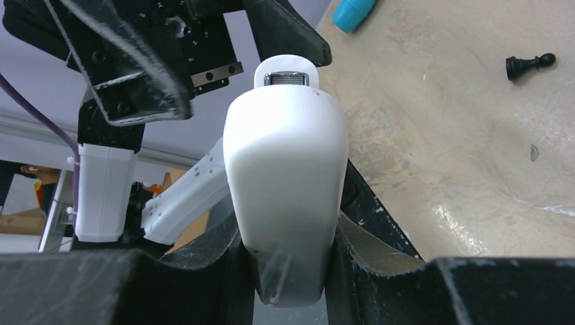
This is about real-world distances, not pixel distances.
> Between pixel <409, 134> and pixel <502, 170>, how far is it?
10.9 centimeters
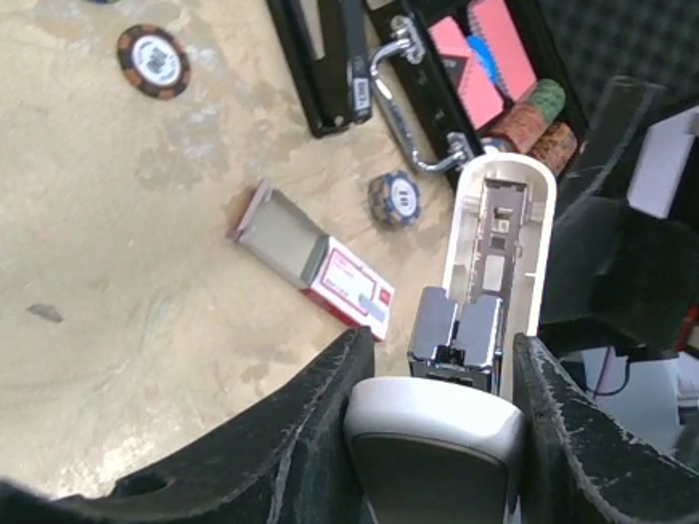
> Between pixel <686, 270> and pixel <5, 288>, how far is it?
27.5 centimeters
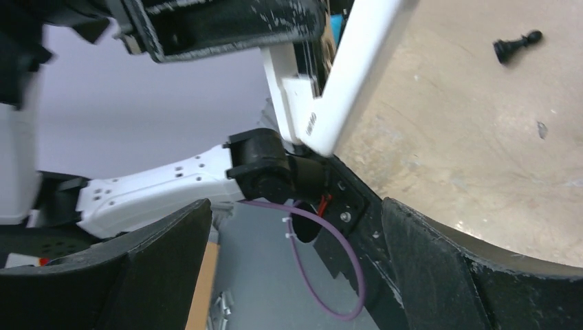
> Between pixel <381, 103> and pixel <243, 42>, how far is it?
28.9 centimeters
